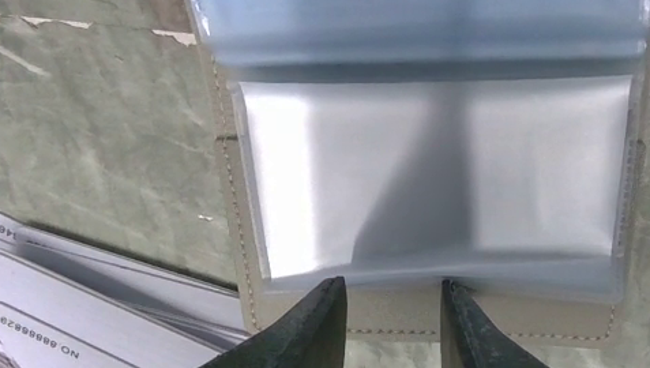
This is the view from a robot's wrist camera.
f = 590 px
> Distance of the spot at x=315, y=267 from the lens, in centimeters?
approximately 15.7 centimeters
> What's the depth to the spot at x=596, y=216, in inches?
approximately 5.2 inches
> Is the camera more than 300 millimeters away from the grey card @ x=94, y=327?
nope
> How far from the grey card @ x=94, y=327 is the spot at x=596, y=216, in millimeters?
approximately 144 millimeters
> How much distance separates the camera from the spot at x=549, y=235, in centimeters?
approximately 13.7 centimeters
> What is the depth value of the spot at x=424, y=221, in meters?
approximately 0.145 meters
